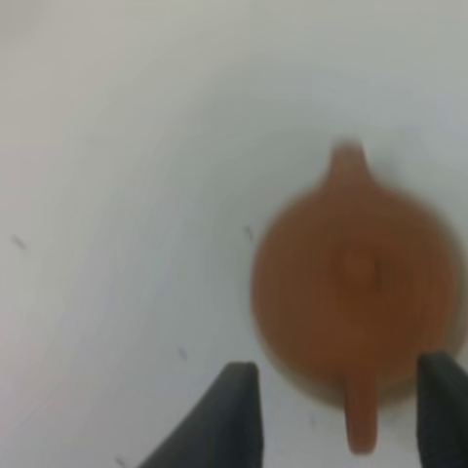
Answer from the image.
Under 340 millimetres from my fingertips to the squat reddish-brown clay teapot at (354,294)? Yes.
